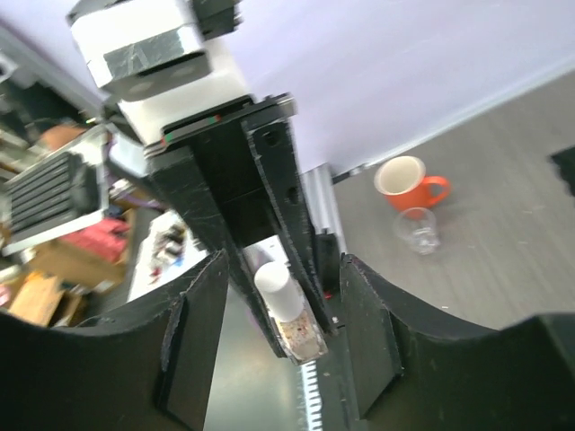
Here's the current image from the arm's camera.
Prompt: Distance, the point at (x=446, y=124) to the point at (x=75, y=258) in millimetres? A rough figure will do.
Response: 2398

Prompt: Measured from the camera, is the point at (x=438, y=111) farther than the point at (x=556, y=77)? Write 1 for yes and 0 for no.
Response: 1

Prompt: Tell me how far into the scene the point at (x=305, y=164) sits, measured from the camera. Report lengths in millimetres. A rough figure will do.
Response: 868

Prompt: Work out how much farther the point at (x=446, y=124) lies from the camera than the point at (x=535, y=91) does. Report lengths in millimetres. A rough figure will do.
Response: 103

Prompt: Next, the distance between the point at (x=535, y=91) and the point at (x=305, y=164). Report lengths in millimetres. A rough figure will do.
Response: 491

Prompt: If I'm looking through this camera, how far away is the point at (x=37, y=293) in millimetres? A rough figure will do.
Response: 2468

